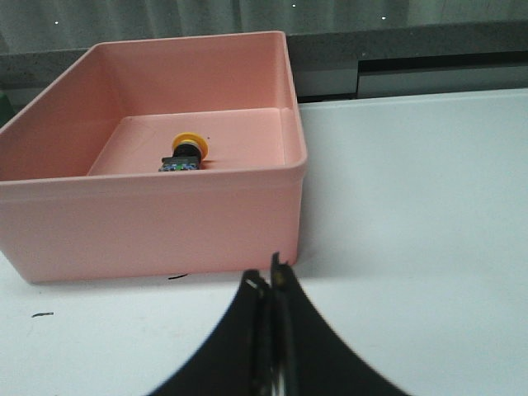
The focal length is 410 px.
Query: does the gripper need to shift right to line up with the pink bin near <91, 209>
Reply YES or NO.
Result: NO
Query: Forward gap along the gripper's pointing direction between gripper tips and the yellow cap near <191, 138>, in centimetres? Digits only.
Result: 32
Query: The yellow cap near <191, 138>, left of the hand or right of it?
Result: left
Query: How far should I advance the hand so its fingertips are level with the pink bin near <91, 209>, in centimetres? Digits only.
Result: 15
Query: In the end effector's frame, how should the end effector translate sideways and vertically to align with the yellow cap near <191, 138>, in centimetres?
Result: left: 8, down: 3
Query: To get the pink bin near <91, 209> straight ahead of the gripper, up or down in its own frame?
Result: down
